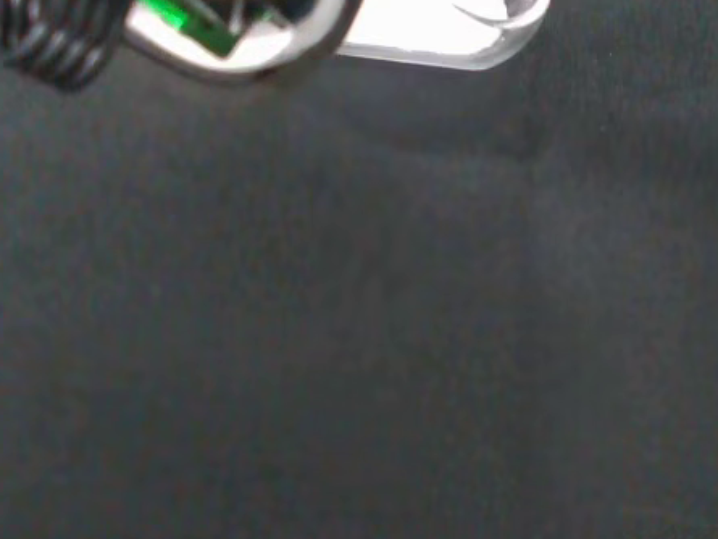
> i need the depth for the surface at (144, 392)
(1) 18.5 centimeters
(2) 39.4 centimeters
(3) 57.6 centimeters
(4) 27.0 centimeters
1
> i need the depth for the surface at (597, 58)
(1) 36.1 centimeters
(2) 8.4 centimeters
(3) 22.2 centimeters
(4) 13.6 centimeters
3
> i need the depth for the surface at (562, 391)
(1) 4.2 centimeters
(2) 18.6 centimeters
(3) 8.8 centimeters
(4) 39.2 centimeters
2
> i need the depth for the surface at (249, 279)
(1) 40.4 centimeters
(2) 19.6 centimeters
2
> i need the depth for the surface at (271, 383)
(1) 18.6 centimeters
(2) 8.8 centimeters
1
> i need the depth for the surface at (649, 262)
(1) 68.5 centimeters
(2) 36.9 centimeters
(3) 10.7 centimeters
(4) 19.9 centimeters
4
